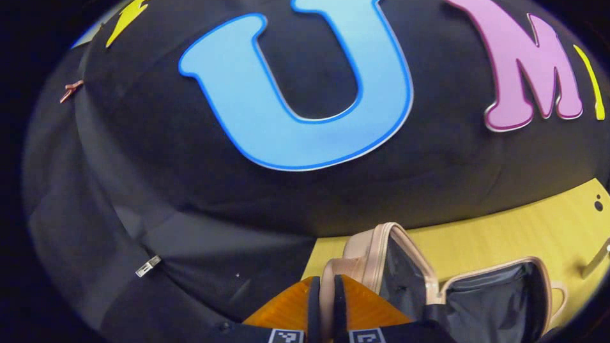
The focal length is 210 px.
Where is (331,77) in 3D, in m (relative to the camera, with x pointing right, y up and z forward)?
(0.031, 0.136, 0.233)

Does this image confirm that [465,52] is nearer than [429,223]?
Yes

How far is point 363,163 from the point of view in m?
0.306

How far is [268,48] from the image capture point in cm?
22.9

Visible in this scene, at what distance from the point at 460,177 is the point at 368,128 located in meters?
0.203

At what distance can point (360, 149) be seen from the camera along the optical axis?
27.6cm

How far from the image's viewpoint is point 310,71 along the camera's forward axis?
235 millimetres

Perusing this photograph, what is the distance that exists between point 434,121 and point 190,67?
378mm

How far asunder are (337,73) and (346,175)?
0.182 meters

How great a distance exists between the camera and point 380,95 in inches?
9.06

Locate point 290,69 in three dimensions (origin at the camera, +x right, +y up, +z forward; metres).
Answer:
(-0.023, 0.152, 0.240)

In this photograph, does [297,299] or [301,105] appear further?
[301,105]

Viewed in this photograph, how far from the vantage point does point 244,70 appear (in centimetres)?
23.8

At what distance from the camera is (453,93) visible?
0.210 meters

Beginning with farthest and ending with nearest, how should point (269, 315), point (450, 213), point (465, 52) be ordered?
point (450, 213)
point (465, 52)
point (269, 315)

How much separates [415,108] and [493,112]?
137 mm

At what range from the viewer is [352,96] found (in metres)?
0.239

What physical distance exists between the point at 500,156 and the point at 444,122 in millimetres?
152

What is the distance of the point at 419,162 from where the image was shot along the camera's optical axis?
284mm

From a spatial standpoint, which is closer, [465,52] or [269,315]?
[269,315]

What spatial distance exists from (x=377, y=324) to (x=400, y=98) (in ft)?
0.857

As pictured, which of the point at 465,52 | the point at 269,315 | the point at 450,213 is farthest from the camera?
the point at 450,213

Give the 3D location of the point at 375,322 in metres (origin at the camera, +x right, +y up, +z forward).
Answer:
(0.029, -0.075, 0.062)
